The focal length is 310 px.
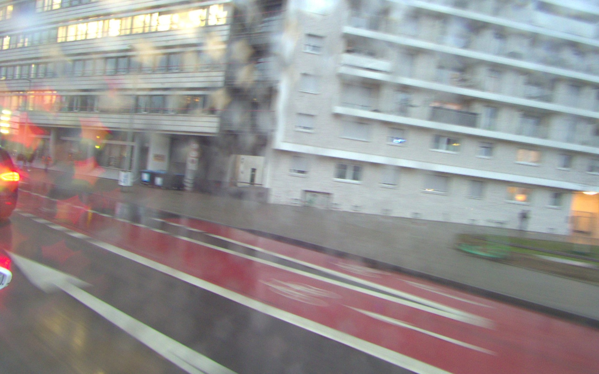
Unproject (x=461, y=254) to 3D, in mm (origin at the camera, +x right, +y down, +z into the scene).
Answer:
(4993, 1775, 9556)

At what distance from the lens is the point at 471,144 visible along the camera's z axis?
24074mm

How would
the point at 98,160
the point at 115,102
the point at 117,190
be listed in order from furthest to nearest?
the point at 98,160
the point at 115,102
the point at 117,190

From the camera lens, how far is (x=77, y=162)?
30.6 m

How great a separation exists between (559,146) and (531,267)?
72.2 ft

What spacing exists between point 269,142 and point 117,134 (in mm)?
15792

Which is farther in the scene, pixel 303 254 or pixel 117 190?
pixel 303 254

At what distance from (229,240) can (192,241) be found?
17.0 m

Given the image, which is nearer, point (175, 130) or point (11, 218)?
point (11, 218)

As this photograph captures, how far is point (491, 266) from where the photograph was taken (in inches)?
327

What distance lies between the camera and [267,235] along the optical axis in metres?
10.2

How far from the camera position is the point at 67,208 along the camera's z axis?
10.5 m

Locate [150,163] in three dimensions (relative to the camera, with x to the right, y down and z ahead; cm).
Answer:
(-1319, -268, 2710)

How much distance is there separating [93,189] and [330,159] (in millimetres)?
15864

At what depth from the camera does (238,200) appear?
21.7m

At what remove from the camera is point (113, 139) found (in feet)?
94.3

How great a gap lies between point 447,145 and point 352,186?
27.3 feet

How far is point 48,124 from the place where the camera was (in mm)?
30134

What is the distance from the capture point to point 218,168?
1236 inches

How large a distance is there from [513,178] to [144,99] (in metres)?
30.8

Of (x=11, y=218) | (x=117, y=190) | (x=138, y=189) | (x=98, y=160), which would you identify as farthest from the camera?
(x=98, y=160)

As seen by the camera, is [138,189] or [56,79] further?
[56,79]

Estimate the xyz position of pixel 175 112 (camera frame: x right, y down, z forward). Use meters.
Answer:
(-9.84, -6.26, 24.23)
